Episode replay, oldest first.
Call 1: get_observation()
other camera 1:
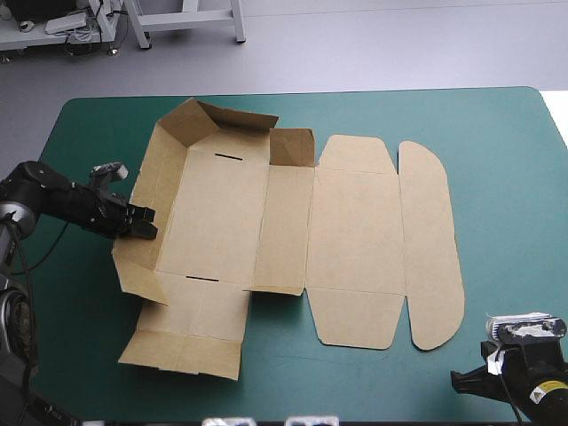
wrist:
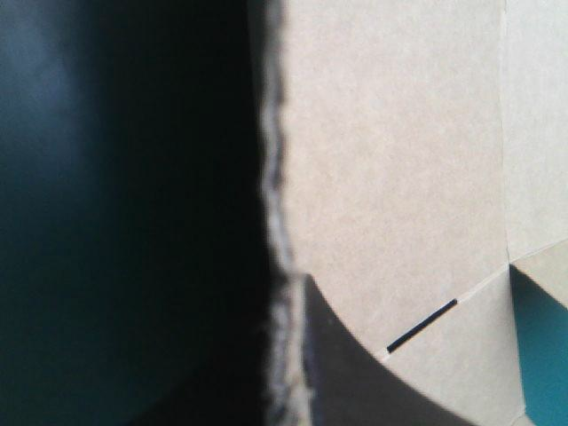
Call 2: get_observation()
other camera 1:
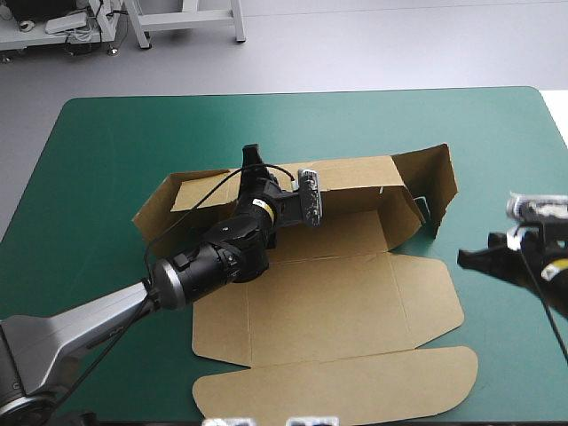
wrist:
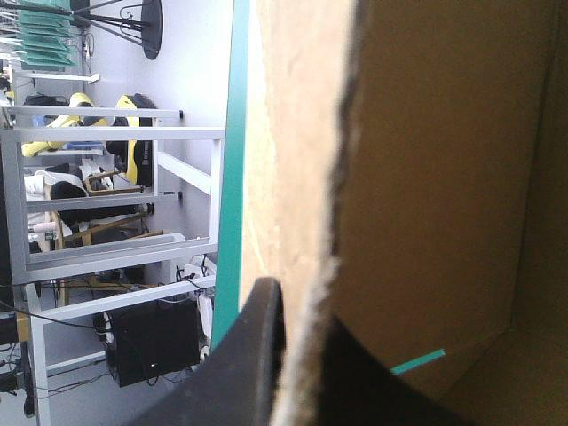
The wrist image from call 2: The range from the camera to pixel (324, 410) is 0.061 m.
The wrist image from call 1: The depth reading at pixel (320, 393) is 0.067 m.
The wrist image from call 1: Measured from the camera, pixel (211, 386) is 0.069 m away.
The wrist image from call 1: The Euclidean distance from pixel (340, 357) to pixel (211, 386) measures 0.023 m.
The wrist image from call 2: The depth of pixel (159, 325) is 2.411 m.
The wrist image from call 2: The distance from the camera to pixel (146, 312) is 2.389 m.
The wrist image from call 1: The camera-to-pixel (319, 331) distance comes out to 0.087 m.
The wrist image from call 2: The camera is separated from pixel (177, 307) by 2.436 m.
